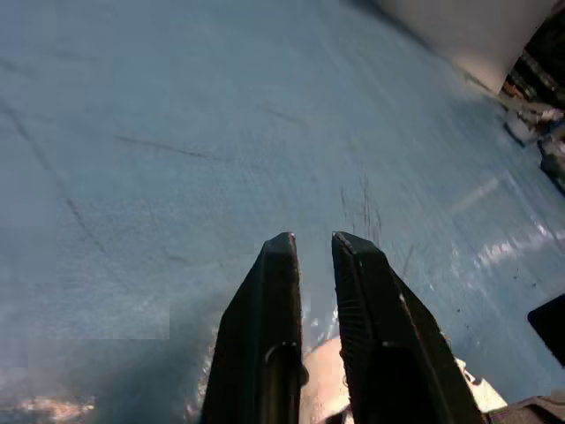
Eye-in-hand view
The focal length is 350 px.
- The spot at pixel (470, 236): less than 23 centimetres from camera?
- no
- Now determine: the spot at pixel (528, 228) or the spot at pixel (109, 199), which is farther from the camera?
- the spot at pixel (528, 228)
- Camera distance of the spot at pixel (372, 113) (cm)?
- 35 centimetres
